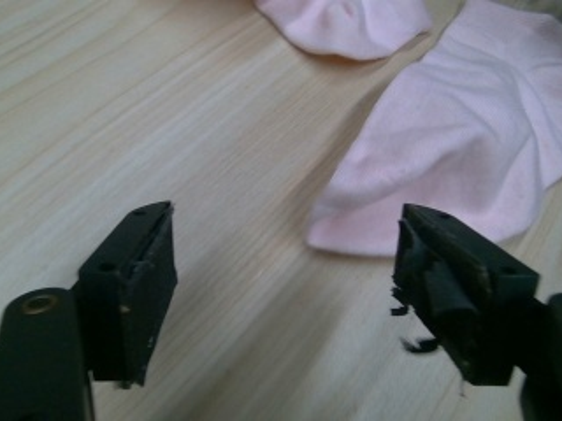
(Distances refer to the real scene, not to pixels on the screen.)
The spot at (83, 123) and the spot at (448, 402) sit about 15.3 centimetres from each other.
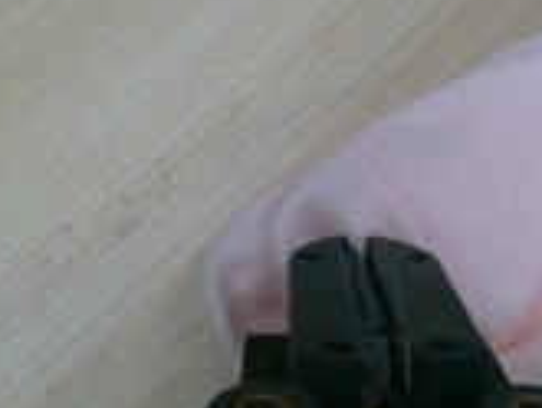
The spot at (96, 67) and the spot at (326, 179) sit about 5.6 centimetres from each other.
